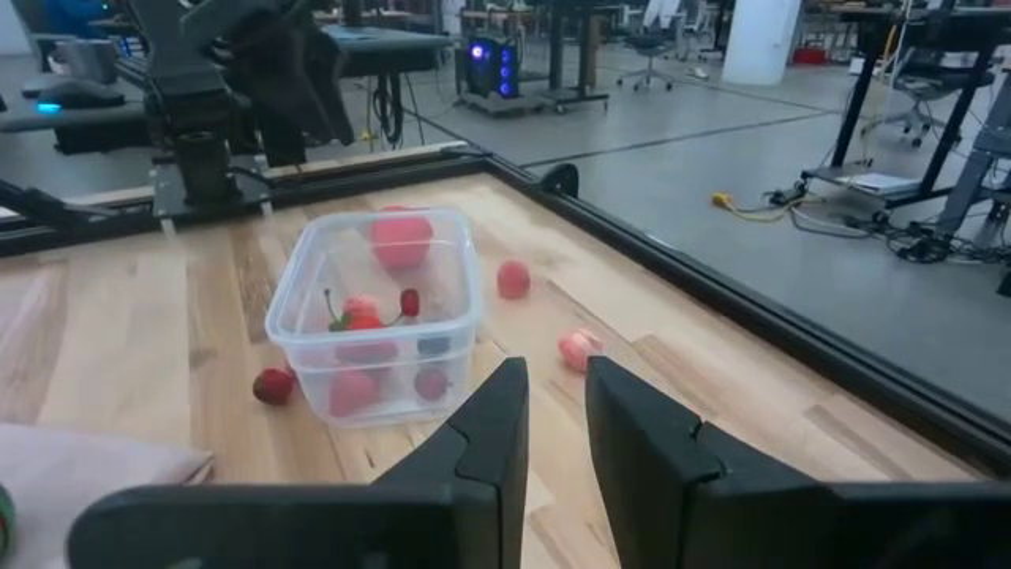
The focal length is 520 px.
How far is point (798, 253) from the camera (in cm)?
241.7
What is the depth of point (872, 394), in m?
0.347
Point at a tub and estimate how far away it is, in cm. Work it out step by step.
Pixel: (379, 340)
Endpoints: (265, 324), (481, 313)
Size in the image = √((481 − 265)² + (324 − 313)²) = 216 px
Real size ≈ 11.9 cm
Distance = focal length × real size ÷ size in the image = 520 × 11.9 ÷ 216 = 28.6 cm
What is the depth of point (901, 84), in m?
3.342
